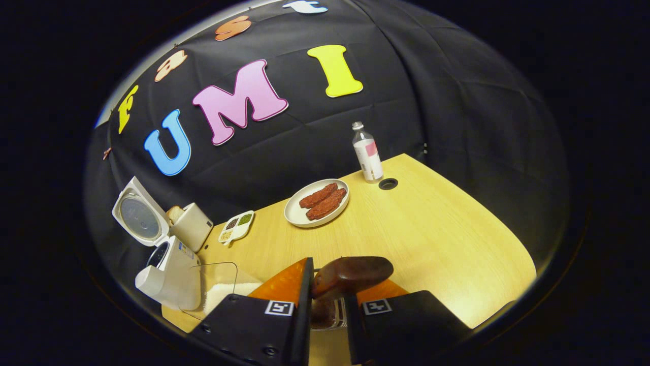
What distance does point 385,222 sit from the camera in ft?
1.065

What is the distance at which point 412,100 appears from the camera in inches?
23.78

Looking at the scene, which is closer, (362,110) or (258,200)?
(362,110)

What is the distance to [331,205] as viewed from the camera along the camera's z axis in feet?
1.417

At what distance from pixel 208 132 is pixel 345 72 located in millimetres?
627

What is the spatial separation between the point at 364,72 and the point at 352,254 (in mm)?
737

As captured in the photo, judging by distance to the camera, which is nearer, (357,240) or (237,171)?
(357,240)

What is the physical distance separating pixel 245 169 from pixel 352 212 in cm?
48.8

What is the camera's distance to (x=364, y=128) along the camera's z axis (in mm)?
637

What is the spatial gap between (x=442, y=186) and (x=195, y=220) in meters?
0.897

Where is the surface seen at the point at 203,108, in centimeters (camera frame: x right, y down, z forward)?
(-51.1, -36.9, 45.5)

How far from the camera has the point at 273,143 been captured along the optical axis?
1.963ft

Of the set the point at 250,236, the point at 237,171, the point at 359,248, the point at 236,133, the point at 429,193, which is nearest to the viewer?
the point at 359,248

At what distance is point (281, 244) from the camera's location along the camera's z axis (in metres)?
0.385

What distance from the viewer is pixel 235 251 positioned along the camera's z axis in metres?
0.418

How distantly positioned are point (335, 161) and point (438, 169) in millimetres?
547

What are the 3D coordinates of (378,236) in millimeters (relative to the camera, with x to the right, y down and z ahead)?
(102, 111, 300)

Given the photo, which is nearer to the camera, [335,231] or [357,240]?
[357,240]

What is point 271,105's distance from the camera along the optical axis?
52.7 centimetres

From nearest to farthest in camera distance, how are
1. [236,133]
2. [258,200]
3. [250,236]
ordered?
[250,236] < [236,133] < [258,200]

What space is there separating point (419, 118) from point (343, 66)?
458mm

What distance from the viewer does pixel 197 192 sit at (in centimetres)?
61.7

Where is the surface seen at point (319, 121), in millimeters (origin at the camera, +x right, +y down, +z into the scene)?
(-31, -290, 591)
